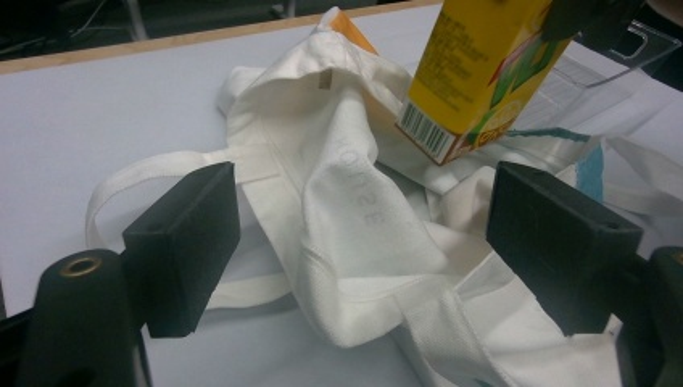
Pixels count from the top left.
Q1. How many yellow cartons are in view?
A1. one

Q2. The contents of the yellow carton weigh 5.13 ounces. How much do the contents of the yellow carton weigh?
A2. 5.13 ounces

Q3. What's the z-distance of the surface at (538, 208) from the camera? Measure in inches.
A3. 3.3 inches

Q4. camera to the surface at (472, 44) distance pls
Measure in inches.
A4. 6.3 inches

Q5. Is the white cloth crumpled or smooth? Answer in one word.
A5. crumpled

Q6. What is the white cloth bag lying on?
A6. a white table

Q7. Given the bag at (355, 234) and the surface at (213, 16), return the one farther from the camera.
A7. The surface at (213, 16)

